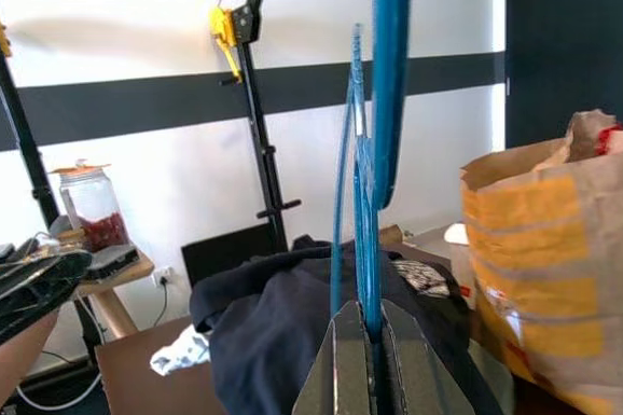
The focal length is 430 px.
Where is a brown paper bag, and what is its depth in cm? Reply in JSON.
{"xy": [573, 229], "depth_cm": 33.4}
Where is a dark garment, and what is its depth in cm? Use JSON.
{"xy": [264, 307], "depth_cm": 38.3}
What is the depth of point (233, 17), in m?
1.171
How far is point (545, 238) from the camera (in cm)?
34.0
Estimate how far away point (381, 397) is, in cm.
8.4
